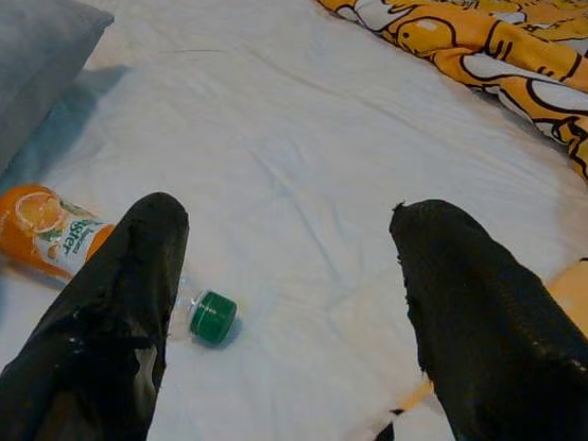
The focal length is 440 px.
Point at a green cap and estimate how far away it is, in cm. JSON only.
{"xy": [209, 315], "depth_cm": 28.9}
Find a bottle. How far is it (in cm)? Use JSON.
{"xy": [58, 234], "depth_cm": 30.5}
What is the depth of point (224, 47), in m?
0.725
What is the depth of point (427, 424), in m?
0.252
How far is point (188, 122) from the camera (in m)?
0.529
